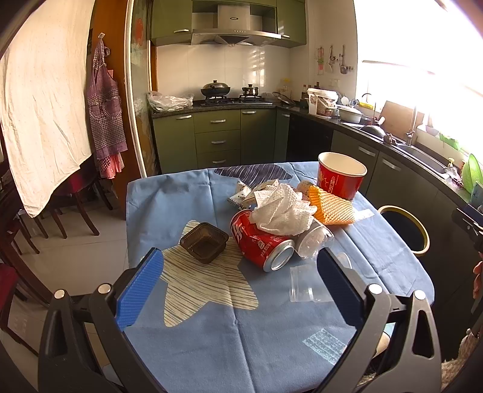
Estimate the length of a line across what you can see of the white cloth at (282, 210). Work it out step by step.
Real span ≈ 8.1 cm
Endpoints: (277, 234), (289, 185)
Span in pixels = √((289 - 277)² + (234 - 185)²) = 50 px
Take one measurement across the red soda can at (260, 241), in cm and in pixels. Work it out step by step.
Real span ≈ 11.7 cm
Endpoints: (231, 221), (287, 261)
Span in pixels = √((287 - 231)² + (261 - 221)²) = 69 px
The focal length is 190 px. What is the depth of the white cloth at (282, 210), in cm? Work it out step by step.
Distance = focal length × real span / span in pixels = 190 × 8.1 / 50 = 30.8 cm
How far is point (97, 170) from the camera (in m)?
1.251
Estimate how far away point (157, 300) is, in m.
0.237
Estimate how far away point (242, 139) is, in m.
1.899
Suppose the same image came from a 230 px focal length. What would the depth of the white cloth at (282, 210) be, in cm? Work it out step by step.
Distance = focal length × real span / span in pixels = 230 × 8.1 / 50 = 37.3 cm
